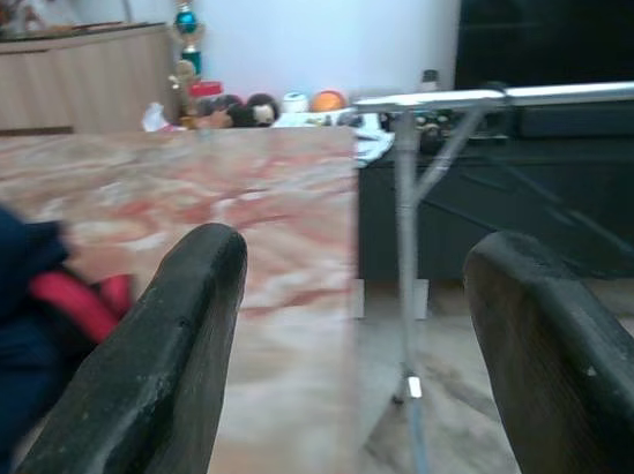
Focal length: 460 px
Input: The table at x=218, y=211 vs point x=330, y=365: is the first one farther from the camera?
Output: Yep
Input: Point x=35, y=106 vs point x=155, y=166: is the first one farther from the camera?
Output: Yep
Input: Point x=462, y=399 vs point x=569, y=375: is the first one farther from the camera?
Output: Yep
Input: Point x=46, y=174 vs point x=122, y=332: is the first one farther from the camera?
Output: Yep
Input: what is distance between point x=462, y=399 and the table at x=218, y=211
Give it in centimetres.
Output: 97.8
